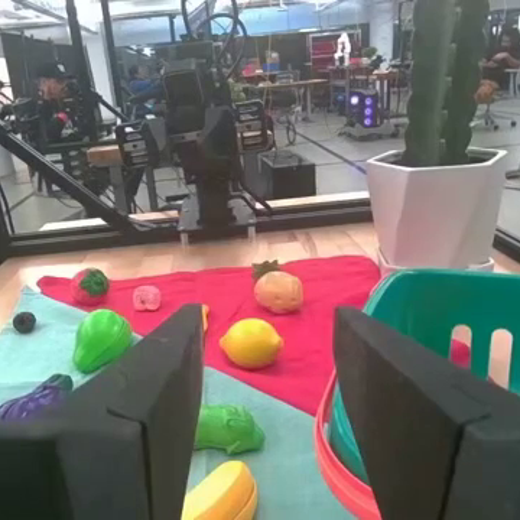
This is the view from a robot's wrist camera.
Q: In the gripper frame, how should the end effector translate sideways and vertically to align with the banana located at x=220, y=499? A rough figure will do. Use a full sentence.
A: The sideways and vertical offset from the gripper's axis to the banana located at x=220, y=499 is 2 cm left and 16 cm down.
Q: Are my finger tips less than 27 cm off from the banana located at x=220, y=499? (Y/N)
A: Y
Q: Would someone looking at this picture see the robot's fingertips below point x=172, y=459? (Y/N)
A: N.
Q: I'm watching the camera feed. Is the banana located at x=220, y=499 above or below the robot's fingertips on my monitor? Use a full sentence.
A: In the picture, the banana located at x=220, y=499 is below the robot's fingertips.
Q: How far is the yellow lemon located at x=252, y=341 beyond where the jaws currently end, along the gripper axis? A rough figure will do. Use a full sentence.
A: The forward distance from the fingertips along the gripper's pointing direction to the yellow lemon located at x=252, y=341 is 26 cm.
